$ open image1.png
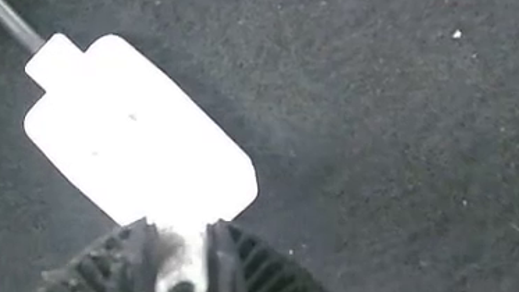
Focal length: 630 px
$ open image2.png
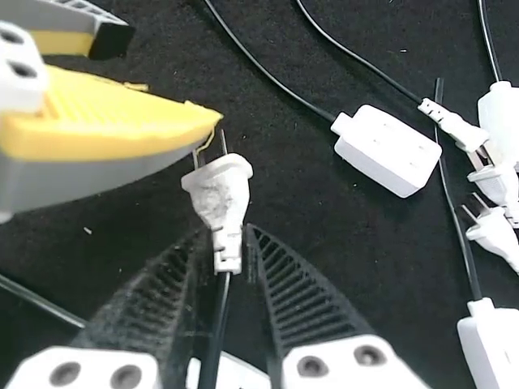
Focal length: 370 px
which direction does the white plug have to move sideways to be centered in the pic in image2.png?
left
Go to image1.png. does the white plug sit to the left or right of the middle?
left
